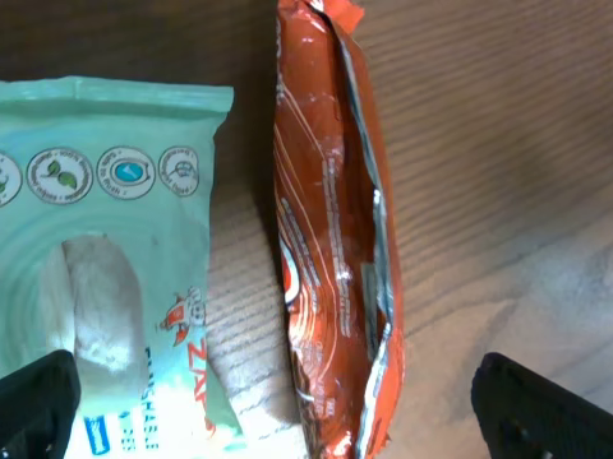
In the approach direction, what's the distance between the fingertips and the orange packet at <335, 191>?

~0.047 metres.

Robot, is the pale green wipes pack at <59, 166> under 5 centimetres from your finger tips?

No.

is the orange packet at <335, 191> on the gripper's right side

Yes.

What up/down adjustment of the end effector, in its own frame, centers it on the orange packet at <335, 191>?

Up by 0.027 metres.

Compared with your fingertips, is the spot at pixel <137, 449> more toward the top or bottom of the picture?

Bottom.

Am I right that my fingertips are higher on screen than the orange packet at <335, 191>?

No.

